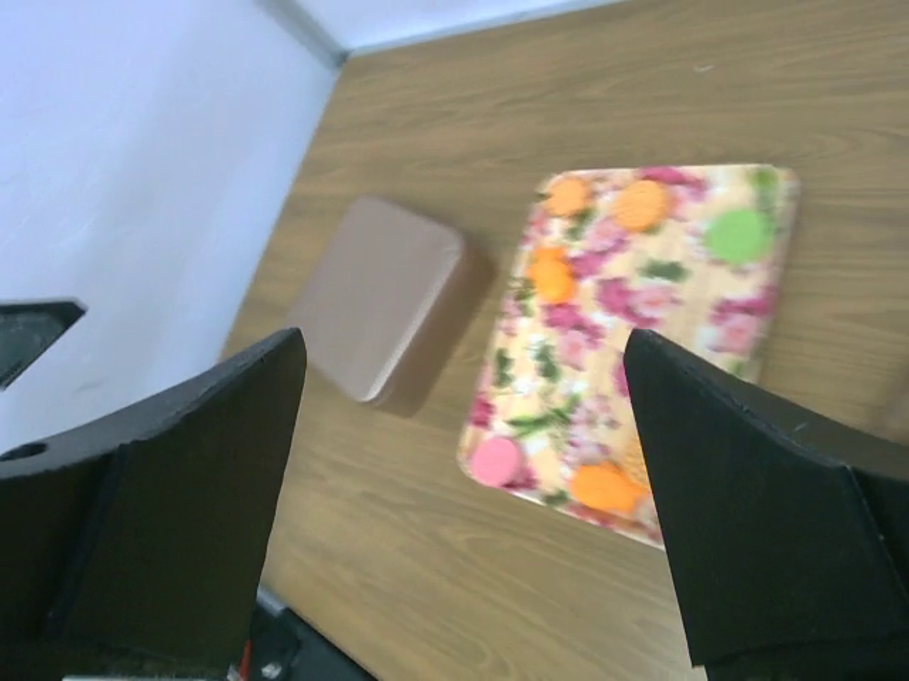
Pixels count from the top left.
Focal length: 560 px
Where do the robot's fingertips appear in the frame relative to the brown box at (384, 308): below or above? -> Below
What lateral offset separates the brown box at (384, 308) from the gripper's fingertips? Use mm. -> Left by 79 millimeters
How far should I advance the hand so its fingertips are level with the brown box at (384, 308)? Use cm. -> 31.5 centimeters
